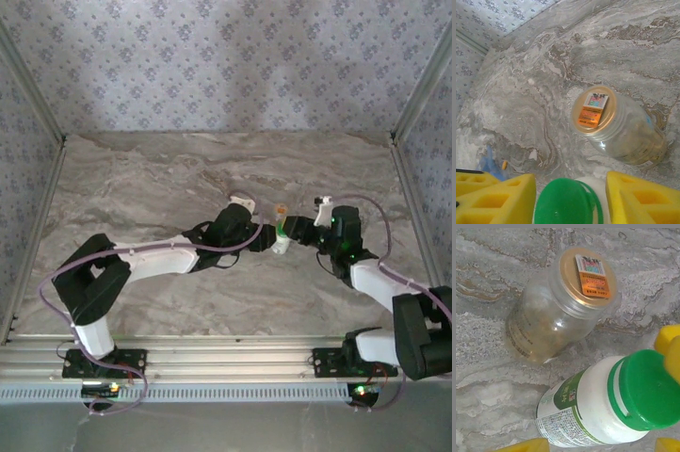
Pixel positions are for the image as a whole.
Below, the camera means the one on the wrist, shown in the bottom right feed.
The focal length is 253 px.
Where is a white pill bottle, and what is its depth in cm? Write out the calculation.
Position in the image: (582, 411)
Endpoints: (593, 366), (626, 442)
Span in pixels = √((626 - 593)² + (442 - 366)²) = 83 px
Real span ≈ 4.5 cm
Distance = focal length · real span / span in pixels = 253 · 4.5 / 83 = 13.7 cm
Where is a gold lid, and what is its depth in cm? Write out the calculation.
Position in the image: (585, 273)
Endpoints: (563, 253), (611, 302)
Span in pixels = √((611 - 563)² + (302 - 253)²) = 69 px
Real span ≈ 3.7 cm
Distance = focal length · real span / span in pixels = 253 · 3.7 / 69 = 13.6 cm
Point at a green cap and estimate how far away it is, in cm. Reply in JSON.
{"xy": [650, 389], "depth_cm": 11.4}
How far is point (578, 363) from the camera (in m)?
0.231
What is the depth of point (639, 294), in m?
0.311
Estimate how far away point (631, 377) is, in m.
0.113
